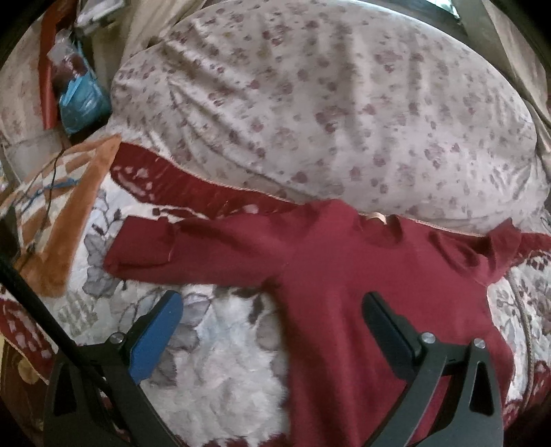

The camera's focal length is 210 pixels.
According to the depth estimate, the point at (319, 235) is 303 millimeters from the camera.
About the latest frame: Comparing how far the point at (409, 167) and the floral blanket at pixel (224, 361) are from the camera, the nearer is the floral blanket at pixel (224, 361).
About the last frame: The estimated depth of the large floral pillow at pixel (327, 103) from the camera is 367 millimeters.
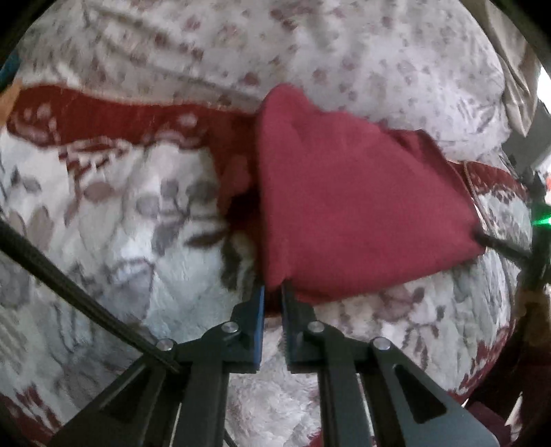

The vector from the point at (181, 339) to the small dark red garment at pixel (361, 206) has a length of 172 millimeters.
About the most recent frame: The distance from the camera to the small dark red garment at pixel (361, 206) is 171 millimeters.
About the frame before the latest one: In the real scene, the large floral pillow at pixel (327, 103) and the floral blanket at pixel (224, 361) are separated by 464 millimeters, point to point.
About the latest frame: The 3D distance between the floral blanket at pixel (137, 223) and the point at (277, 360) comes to 139 millimeters.
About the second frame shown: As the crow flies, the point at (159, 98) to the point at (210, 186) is 223 millimeters.
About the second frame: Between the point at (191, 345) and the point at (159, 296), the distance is 70 millimeters.
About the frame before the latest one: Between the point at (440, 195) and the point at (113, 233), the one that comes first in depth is the point at (113, 233).
